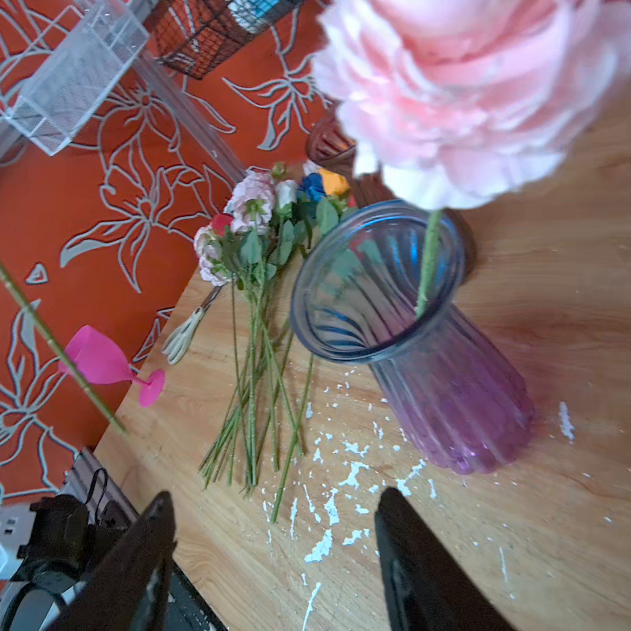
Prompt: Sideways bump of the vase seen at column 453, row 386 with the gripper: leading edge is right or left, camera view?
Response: right

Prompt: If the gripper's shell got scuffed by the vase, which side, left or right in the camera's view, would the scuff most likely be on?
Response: right

